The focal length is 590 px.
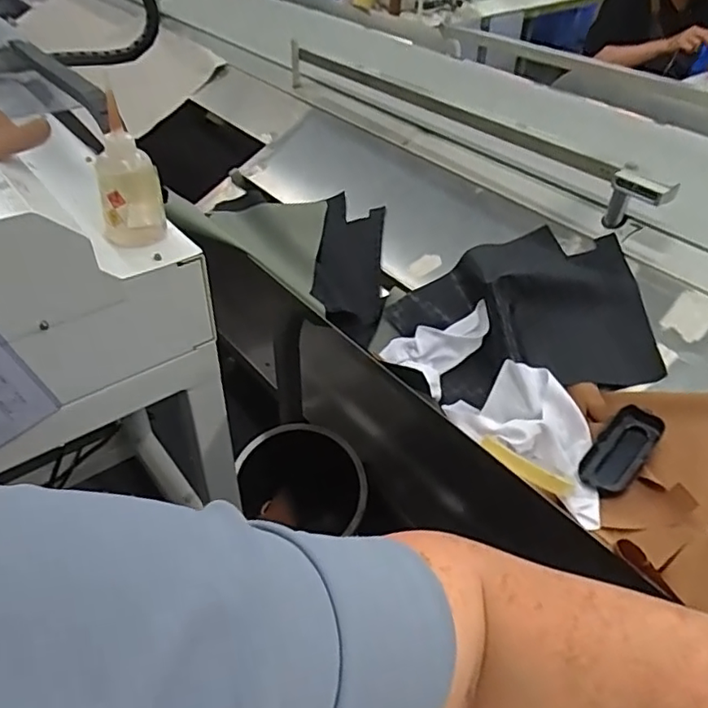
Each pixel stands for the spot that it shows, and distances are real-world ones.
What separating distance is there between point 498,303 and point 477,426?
0.16 m

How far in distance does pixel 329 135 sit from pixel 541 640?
3.199ft

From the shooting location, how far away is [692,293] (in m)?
0.75

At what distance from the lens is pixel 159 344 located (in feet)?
2.25

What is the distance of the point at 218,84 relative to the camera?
1273 mm

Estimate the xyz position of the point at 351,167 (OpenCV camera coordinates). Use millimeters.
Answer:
(-4, -326, 1030)

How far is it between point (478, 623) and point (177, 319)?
0.52m

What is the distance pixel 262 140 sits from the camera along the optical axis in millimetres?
1136

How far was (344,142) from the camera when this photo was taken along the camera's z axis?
1.05 metres

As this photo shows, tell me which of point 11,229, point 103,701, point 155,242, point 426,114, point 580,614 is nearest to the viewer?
point 103,701

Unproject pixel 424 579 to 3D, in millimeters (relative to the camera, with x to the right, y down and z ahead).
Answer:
(29, 94, 246)

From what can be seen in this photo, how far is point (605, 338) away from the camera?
0.80 m

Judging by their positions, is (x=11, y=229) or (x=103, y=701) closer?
(x=103, y=701)

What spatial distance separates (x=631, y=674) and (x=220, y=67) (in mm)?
1280

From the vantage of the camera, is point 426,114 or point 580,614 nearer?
point 580,614

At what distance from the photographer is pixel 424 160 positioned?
1030 millimetres

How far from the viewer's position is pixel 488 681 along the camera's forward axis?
256 millimetres

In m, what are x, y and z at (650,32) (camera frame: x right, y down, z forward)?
(0.868, -0.939, 1.728)

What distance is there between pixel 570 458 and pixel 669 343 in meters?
0.20

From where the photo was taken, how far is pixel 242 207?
3.492 feet

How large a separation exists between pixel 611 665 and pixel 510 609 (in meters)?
0.04

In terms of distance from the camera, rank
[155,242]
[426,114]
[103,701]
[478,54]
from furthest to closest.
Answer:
[478,54] → [426,114] → [155,242] → [103,701]

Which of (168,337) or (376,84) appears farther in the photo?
(376,84)
